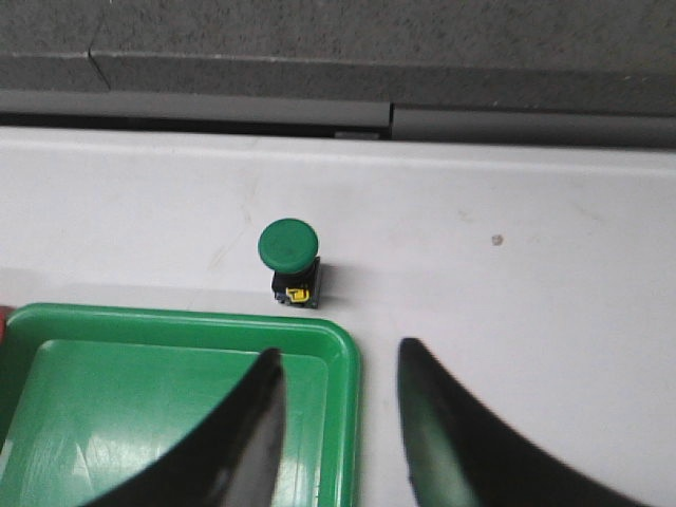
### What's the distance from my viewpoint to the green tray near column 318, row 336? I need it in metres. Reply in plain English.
From the lens, the green tray near column 318, row 336 is about 0.353 m away.

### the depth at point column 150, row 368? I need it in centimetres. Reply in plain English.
Point column 150, row 368 sits 36.9 cm from the camera.

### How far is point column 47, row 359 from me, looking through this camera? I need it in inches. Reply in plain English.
Along the camera's viewing axis, point column 47, row 359 is 14.7 in out.

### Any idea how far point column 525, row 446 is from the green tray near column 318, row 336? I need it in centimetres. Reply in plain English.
A string stretched from point column 525, row 446 to the green tray near column 318, row 336 would measure 28.5 cm.

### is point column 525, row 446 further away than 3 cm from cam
yes

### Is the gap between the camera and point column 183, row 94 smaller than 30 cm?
no

